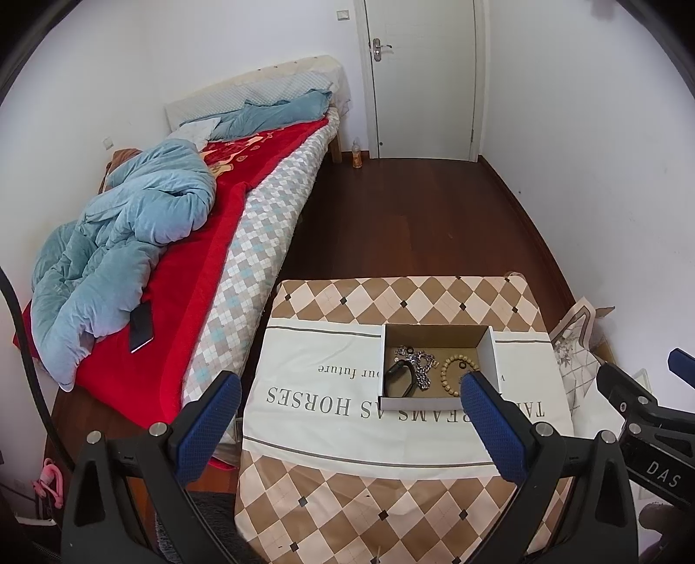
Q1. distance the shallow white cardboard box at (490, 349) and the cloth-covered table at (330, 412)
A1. Approx. 27.3 centimeters.

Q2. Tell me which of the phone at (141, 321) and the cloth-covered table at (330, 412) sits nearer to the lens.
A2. The cloth-covered table.

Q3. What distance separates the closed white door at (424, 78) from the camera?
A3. Approx. 143.6 centimeters.

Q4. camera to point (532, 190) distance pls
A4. Approx. 118.1 centimeters.

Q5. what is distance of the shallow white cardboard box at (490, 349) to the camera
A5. Approx. 37.4 centimeters.

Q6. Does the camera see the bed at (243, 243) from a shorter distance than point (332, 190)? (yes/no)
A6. Yes.

